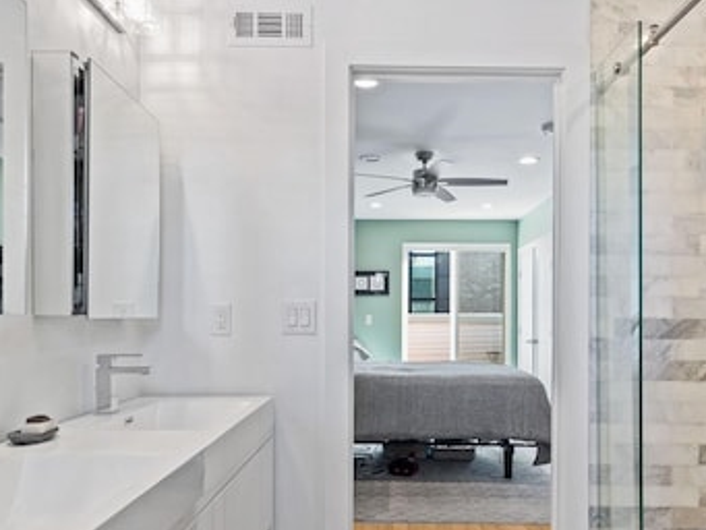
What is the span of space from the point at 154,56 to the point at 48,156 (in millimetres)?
892

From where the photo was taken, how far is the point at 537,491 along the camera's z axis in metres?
4.17

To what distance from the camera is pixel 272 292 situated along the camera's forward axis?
8.17ft

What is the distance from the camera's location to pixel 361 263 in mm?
8588

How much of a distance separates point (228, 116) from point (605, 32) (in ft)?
4.51

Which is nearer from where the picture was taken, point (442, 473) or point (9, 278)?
point (9, 278)

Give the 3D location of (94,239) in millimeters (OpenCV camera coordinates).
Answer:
(-722, -67, 2010)

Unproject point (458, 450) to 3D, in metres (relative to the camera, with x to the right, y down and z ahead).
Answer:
(0.79, 1.38, 5.04)

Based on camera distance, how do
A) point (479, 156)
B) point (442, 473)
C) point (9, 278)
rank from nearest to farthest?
point (9, 278) < point (442, 473) < point (479, 156)

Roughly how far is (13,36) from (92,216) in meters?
0.50

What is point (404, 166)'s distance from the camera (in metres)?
5.88

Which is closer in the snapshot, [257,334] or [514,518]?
[257,334]

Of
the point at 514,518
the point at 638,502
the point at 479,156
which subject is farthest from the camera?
the point at 479,156

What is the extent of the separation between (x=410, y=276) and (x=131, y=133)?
6608 millimetres

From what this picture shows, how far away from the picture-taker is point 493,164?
581cm

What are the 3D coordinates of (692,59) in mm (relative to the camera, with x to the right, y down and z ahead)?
(1130, -679, 2321)

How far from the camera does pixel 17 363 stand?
1.75m

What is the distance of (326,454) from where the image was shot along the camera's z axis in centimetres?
244

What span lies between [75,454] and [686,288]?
195cm

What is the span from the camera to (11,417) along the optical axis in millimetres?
1705

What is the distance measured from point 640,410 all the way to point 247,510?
1308 mm

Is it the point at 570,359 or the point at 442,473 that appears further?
the point at 442,473

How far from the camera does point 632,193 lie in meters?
2.31
